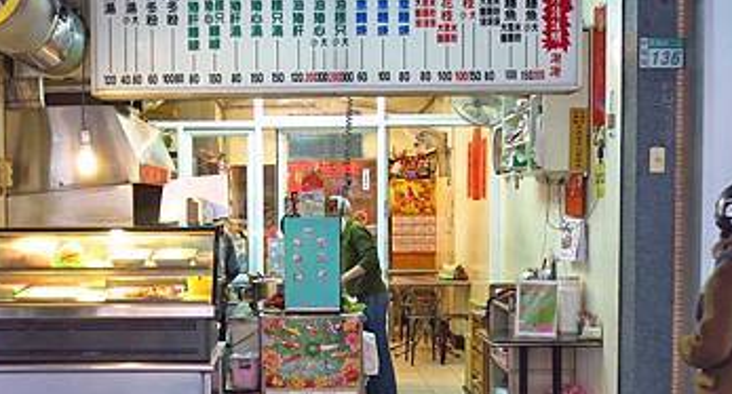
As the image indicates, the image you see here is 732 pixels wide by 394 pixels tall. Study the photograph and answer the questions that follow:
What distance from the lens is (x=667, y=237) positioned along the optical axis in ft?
14.1

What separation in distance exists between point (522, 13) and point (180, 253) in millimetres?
2135

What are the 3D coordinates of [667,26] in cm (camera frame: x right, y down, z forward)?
(144, -82, 429)

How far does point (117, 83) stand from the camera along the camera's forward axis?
4189mm

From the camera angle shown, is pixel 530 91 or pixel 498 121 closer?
pixel 530 91

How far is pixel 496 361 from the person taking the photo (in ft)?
19.3

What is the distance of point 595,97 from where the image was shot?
5.11 meters

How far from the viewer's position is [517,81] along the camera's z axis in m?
4.32

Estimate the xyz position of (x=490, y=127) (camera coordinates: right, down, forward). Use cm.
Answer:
(103, -58, 722)

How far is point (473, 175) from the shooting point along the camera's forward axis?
29.2 feet

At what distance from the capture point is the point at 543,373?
18.2ft

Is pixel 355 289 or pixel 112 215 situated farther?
pixel 355 289

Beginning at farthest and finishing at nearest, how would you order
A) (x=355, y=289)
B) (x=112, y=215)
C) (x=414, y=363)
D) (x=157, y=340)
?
(x=414, y=363)
(x=355, y=289)
(x=112, y=215)
(x=157, y=340)

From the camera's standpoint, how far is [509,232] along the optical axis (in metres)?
7.55

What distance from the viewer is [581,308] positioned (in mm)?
5437

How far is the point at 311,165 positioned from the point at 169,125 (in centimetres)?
163

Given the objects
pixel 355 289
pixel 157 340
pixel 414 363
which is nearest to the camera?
pixel 157 340

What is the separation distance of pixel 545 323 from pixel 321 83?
7.02 feet

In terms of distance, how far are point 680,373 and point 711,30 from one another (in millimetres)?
1650

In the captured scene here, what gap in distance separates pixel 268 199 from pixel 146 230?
458 centimetres

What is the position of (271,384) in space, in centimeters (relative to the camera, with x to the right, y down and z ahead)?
(-59, 117, 516)

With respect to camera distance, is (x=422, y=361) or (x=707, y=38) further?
(x=422, y=361)

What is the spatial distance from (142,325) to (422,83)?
6.10 feet
